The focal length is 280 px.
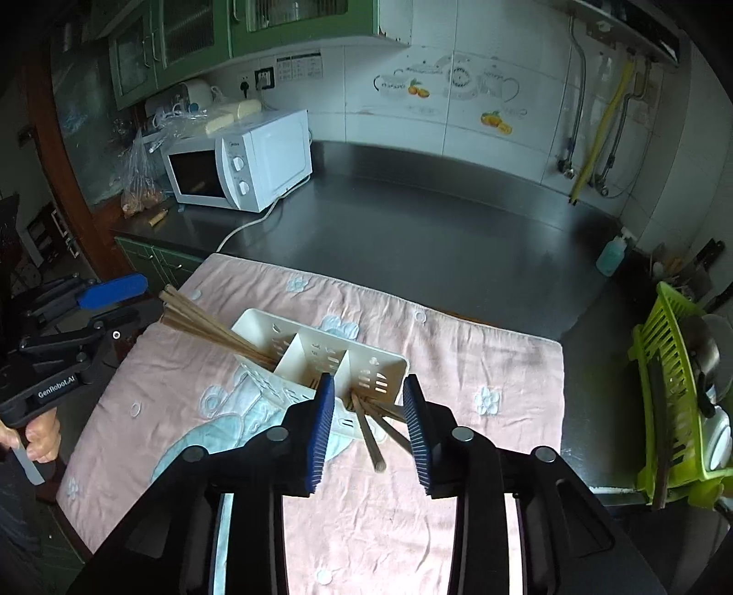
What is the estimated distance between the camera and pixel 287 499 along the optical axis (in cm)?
29.7

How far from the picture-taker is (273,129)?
2.040 ft

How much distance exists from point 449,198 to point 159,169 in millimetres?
1129

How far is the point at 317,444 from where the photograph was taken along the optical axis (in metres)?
0.081

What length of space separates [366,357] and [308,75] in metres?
0.926

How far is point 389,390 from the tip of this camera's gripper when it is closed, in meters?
0.195

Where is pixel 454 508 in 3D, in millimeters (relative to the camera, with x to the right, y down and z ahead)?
(115, 255, 286)

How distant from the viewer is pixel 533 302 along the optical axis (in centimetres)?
53.4

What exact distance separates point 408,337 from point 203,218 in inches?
29.20

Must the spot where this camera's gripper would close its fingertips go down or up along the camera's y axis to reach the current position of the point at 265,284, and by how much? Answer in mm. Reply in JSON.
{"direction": "up", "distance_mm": 91}

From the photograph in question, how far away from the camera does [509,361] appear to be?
42.7cm

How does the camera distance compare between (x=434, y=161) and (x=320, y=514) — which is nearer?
(x=320, y=514)

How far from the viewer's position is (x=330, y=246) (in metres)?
0.633

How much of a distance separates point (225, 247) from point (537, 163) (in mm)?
925

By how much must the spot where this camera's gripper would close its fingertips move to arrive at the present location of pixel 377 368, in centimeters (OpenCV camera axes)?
(1.2, 2.6, 17.7)

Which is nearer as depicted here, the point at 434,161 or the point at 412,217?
the point at 412,217

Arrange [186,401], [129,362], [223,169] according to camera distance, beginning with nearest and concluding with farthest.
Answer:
[186,401] → [129,362] → [223,169]

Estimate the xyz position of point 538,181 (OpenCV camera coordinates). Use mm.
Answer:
(541, -409, 696)

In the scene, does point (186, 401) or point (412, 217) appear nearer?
point (186, 401)

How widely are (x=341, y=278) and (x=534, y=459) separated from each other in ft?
1.704

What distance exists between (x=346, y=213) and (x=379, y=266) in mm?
234

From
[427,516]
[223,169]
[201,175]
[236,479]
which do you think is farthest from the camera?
[201,175]

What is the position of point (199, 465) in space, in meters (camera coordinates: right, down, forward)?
(-0.048, 0.044, 0.062)

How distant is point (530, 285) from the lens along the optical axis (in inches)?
22.33

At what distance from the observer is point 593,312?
20.58 inches

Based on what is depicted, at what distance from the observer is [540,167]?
660 mm

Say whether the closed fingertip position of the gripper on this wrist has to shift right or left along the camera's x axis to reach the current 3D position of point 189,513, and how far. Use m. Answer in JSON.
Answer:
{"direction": "left", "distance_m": 0.044}
